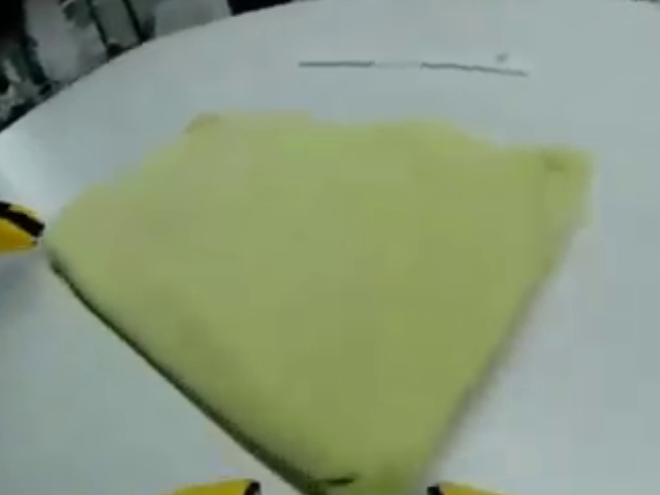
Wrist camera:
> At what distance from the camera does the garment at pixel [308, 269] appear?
The camera is 20.6 cm from the garment at pixel [308, 269].
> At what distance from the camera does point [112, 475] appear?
The camera is 14.5 cm from point [112, 475].
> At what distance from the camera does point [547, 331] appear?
The camera is 15.1 cm from point [547, 331].
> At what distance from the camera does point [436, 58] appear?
The camera is 43.2 cm from point [436, 58].
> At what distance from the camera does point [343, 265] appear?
The camera is 20.1 cm from point [343, 265].
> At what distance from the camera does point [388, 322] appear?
The camera is 16.8 cm from point [388, 322].
